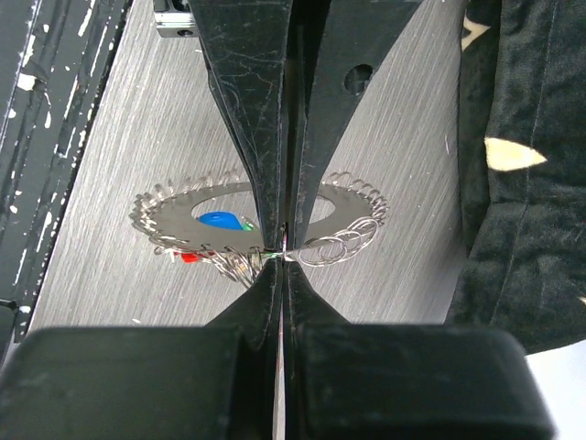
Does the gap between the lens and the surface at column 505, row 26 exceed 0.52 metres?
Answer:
No
